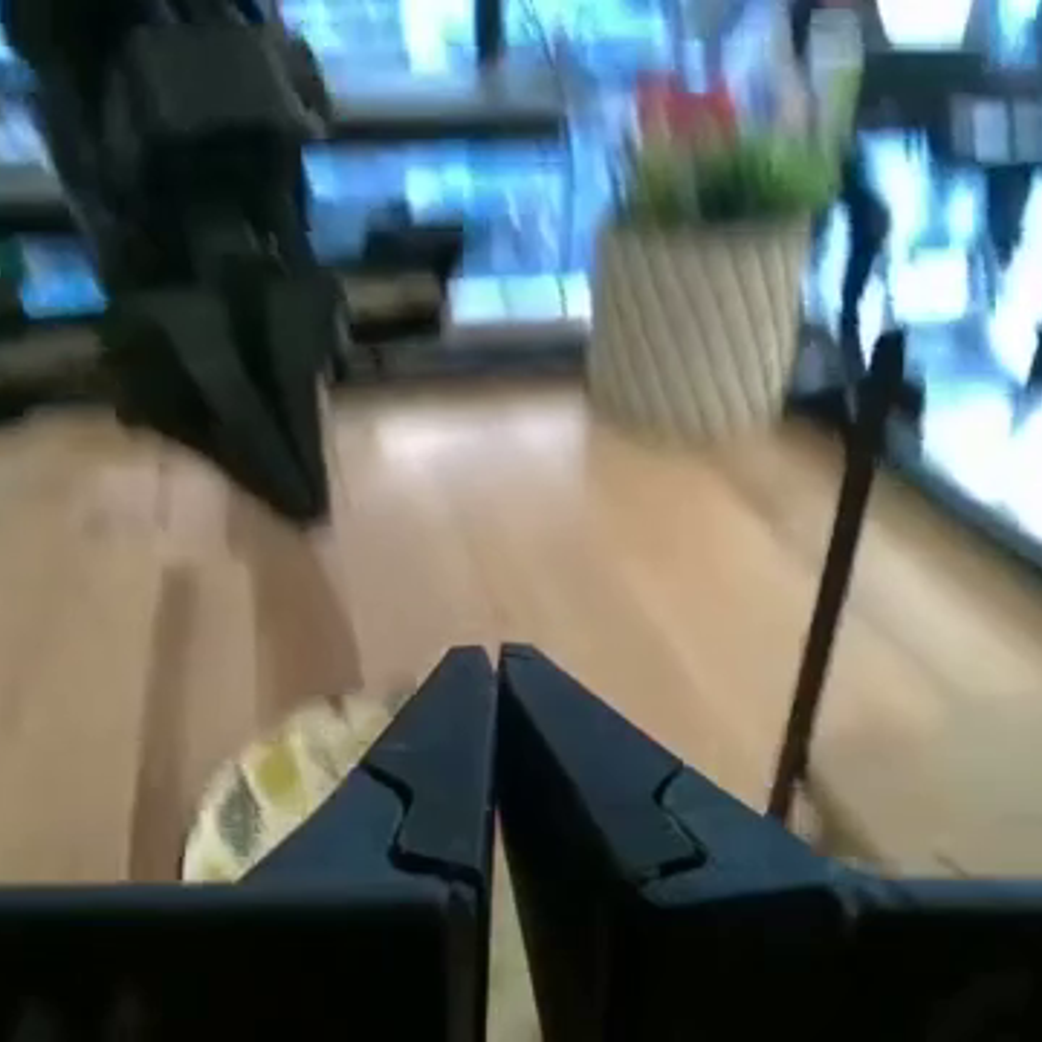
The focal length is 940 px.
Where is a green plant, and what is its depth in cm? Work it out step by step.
Pixel: (736, 178)
Opposite edges: (625, 183), (839, 173)
Size in the image = √((839 - 625)² + (183 - 173)²) = 214 px
Physical size ≈ 12.4 cm
Distance = focal length · physical size / size in the image = 940 · 12.4 / 214 = 54.5 cm
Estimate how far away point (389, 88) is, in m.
1.12
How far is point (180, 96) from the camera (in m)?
0.26
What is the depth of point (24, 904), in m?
0.04
